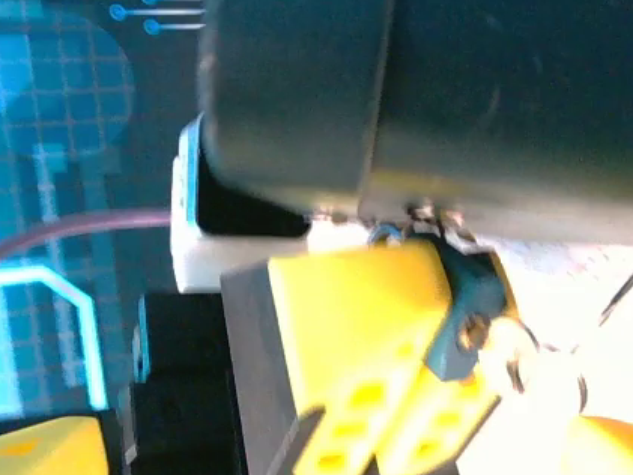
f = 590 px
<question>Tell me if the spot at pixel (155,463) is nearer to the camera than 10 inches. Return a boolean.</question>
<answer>True</answer>
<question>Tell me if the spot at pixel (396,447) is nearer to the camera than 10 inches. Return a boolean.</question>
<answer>True</answer>
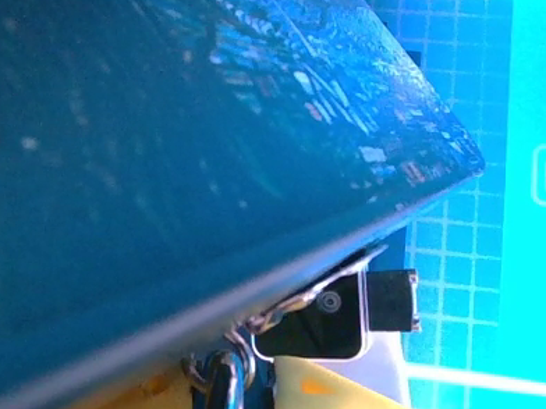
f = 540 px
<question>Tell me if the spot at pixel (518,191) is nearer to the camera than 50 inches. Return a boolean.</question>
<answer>True</answer>
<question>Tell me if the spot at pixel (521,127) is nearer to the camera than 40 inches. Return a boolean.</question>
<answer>True</answer>
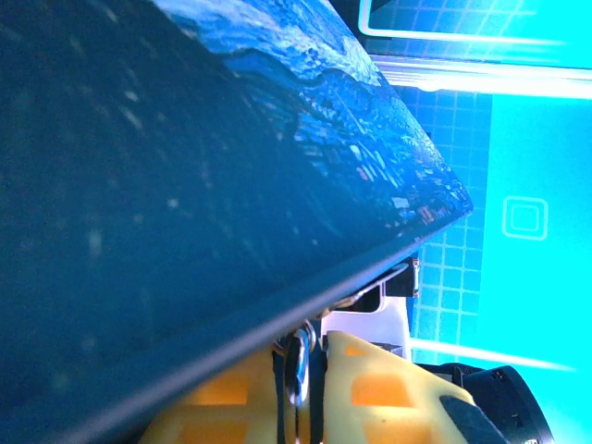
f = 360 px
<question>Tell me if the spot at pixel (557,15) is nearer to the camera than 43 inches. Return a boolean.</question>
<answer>True</answer>
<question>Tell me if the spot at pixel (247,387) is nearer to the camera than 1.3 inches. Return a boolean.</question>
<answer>False</answer>
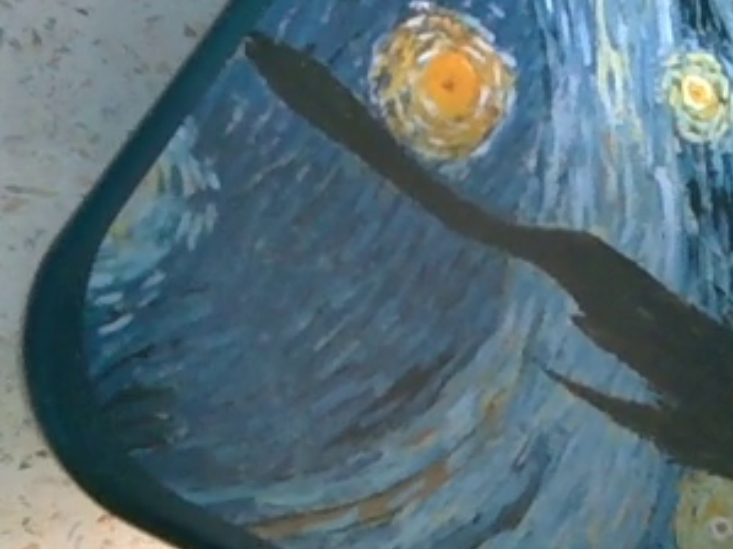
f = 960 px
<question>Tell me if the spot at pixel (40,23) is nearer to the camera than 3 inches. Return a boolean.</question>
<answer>False</answer>
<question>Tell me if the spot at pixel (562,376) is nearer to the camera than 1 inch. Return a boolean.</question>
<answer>False</answer>
